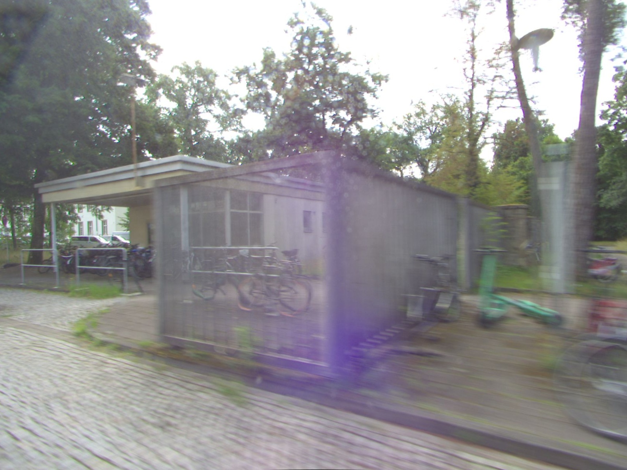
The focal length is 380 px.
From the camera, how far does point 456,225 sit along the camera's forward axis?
784cm

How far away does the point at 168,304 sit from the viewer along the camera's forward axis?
520 cm

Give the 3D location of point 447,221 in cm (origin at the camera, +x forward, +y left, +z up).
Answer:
(739, -258, 24)

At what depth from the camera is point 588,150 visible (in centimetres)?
868

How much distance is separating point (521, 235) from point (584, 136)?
184 inches

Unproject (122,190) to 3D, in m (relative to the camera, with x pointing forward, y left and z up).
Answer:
(13.93, 6.90, 1.53)

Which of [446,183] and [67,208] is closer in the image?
[446,183]

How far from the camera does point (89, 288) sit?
34.9ft

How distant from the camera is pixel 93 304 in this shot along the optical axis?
8.39 m

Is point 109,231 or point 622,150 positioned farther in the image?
point 109,231

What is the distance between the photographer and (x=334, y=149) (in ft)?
12.2

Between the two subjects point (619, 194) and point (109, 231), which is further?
point (109, 231)

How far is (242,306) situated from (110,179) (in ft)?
31.6

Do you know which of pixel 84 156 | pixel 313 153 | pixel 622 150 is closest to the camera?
pixel 313 153

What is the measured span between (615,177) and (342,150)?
154 feet

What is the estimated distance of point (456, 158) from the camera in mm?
26627

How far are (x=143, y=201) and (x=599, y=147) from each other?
17.2 meters

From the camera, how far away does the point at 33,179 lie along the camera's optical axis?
19.6m

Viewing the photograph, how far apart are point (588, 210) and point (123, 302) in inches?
413

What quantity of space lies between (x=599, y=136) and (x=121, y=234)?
55.2 m

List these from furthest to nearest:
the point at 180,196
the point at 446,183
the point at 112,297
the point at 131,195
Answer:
the point at 446,183, the point at 131,195, the point at 112,297, the point at 180,196

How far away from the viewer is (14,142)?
17165 mm

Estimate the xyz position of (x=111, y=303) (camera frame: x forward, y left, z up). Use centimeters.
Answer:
(842, 442, -145)
